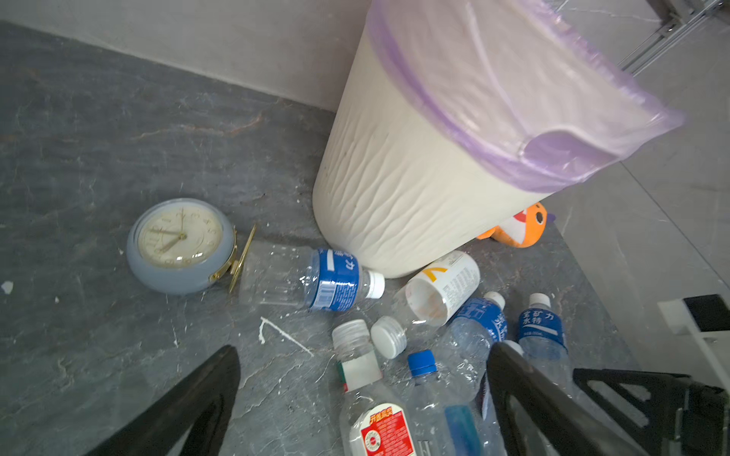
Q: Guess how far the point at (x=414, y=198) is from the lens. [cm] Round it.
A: 23 cm
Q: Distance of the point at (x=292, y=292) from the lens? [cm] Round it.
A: 26 cm
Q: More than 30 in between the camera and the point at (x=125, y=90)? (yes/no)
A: No
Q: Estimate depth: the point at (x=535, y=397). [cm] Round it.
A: 7 cm
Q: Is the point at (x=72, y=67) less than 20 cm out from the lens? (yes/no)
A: No
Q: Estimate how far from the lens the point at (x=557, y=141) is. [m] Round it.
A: 0.16 m
